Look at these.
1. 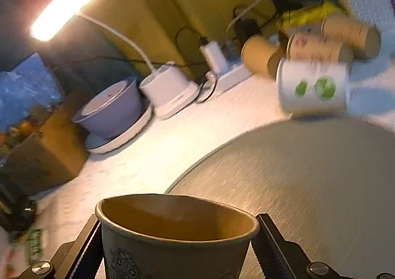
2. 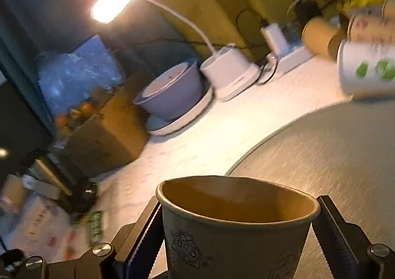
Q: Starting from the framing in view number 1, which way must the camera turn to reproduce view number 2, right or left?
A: Left.
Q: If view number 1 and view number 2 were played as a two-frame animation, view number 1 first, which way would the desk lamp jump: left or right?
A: Right.
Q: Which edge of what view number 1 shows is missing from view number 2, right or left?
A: Right.
